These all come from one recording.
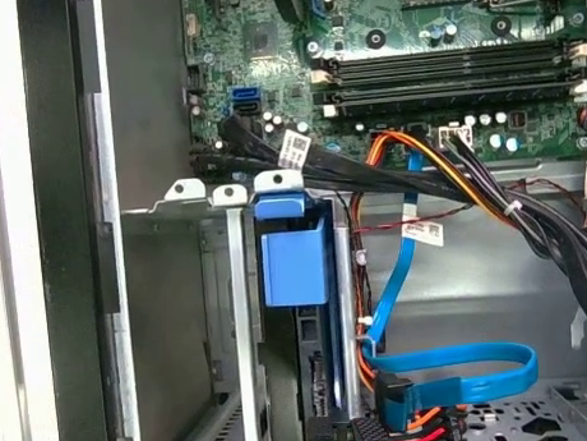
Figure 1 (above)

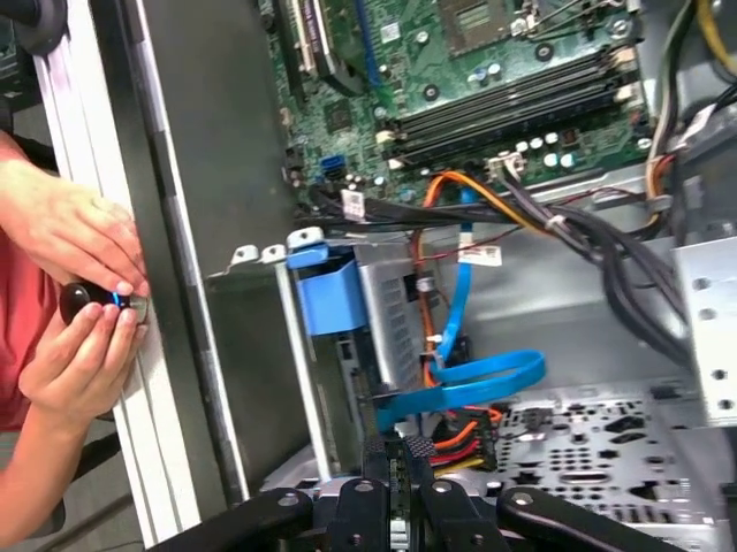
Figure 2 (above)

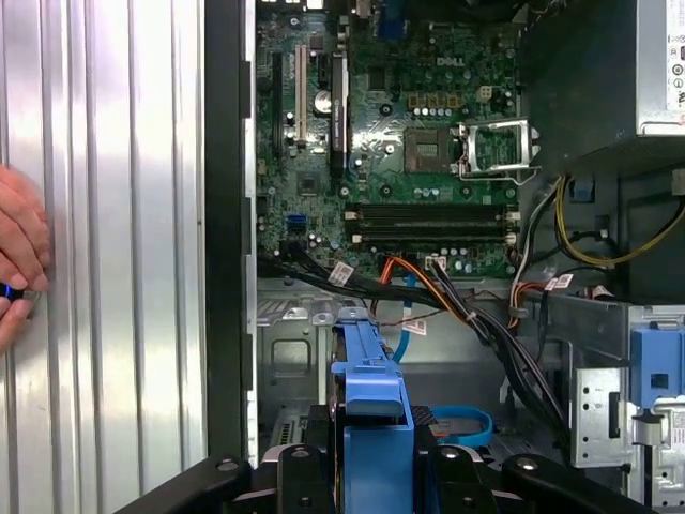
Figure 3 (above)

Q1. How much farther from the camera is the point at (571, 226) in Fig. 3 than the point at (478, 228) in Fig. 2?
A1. 13.7 cm

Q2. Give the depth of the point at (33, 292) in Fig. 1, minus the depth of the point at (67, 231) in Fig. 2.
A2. -6.4 cm

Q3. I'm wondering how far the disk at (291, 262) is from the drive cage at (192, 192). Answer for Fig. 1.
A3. 4.4 cm

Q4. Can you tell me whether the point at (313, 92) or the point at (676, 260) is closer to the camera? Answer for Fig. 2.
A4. the point at (676, 260)

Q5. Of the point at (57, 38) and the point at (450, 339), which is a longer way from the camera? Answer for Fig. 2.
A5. the point at (57, 38)

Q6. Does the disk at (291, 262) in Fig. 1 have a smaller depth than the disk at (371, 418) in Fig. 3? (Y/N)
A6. N

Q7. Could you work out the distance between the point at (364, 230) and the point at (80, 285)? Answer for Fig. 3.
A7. 27.1 cm

